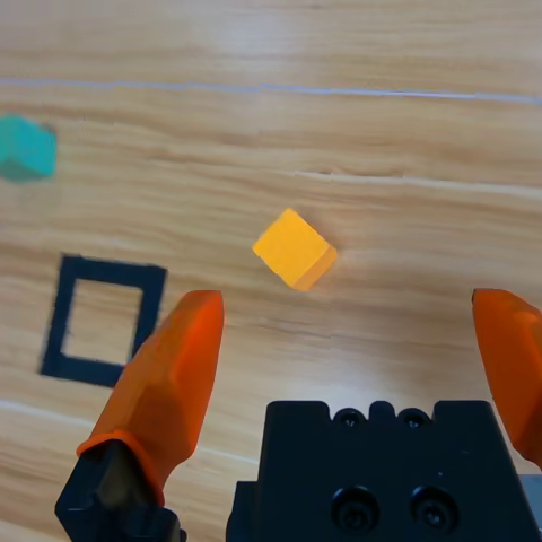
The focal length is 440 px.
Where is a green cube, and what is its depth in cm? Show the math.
Pixel: (12, 147)
Edges: (14, 180), (16, 115)
Span in pixels = √((16 - 14)² + (180 - 115)²) = 65 px
Real span ≈ 5.5 cm
Depth = focal length × real span / span in pixels = 440 × 5.5 / 65 = 37.2 cm
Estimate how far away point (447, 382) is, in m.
0.302
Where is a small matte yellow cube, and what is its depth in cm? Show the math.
Pixel: (291, 247)
Edges: (275, 273), (314, 231)
Span in pixels = √((314 - 275)² + (273 - 231)²) = 57 px
Real span ≈ 3.8 cm
Depth = focal length × real span / span in pixels = 440 × 3.8 / 57 = 29.3 cm
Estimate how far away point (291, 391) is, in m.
0.322
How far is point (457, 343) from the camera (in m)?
0.304
